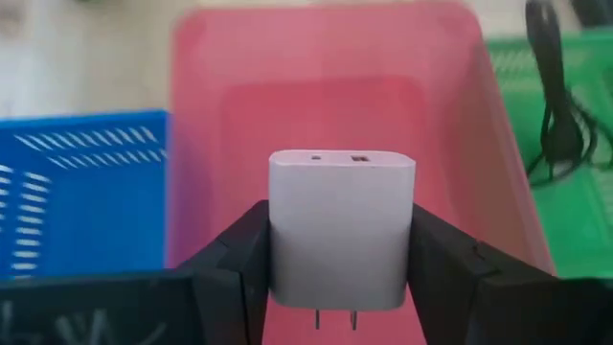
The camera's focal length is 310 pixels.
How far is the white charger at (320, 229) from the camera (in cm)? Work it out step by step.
Physical size ≈ 3.9 cm
Endpoints: (271, 228), (409, 231)
Size in pixels = √((409 - 271)² + (231 - 228)²) = 138 px
Distance = focal length × physical size / size in pixels = 310 × 3.9 / 138 = 8.8 cm
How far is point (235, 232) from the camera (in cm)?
7.8
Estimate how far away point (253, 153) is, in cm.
22.7
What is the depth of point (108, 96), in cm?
23.4
